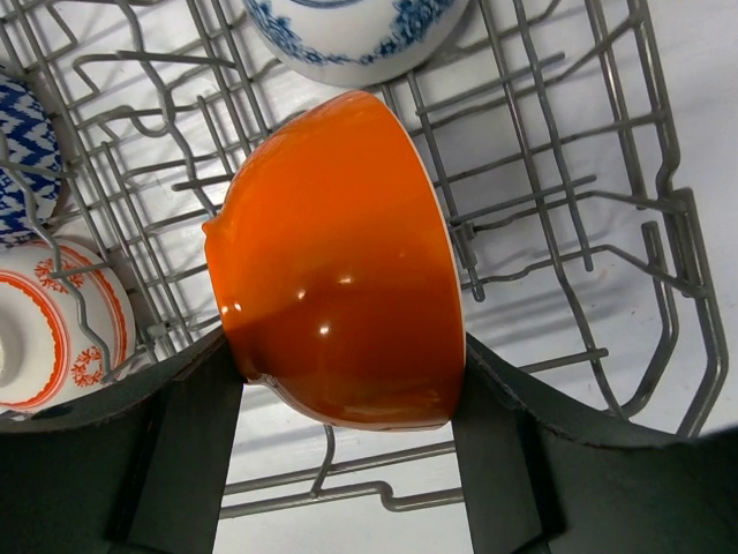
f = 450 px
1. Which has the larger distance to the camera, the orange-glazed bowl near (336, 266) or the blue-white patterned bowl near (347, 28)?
The blue-white patterned bowl, I'd say.
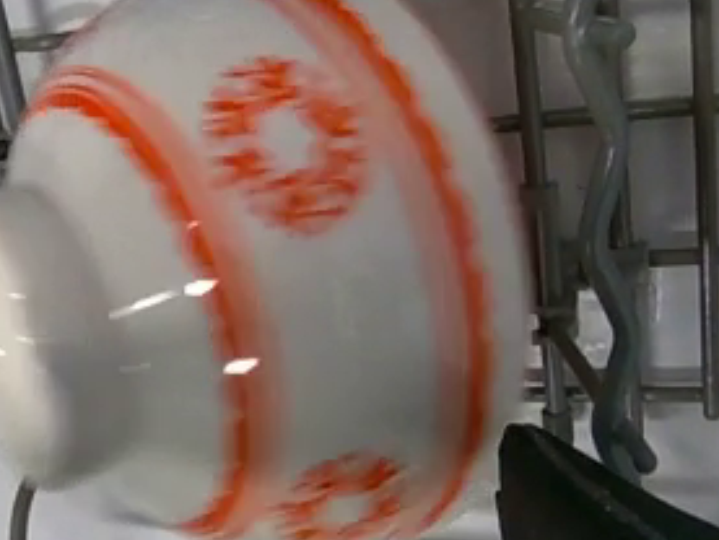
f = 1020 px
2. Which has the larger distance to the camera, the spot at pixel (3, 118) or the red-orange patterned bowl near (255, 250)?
The spot at pixel (3, 118), I'd say.
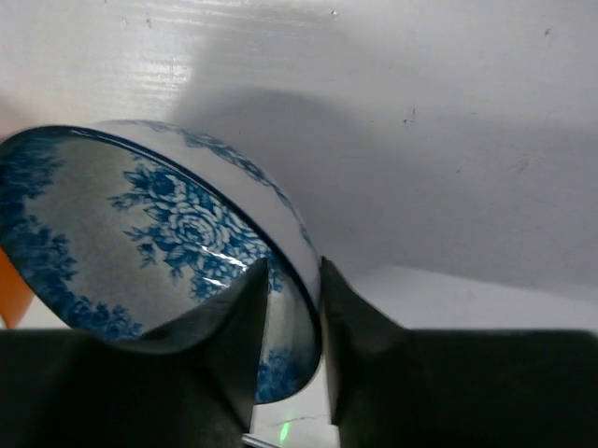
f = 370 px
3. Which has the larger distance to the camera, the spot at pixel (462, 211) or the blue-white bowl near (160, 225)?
The blue-white bowl near (160, 225), I'd say.
